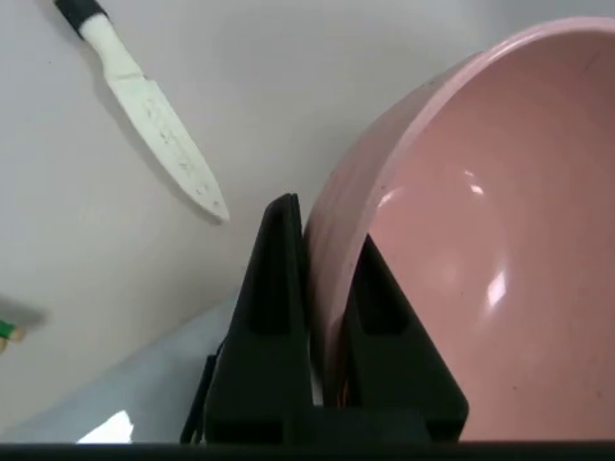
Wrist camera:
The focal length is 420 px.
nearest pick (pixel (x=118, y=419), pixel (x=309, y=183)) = Pixel (x=118, y=419).
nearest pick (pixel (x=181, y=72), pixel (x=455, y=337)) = Pixel (x=455, y=337).
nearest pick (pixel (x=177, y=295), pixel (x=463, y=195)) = Pixel (x=463, y=195).
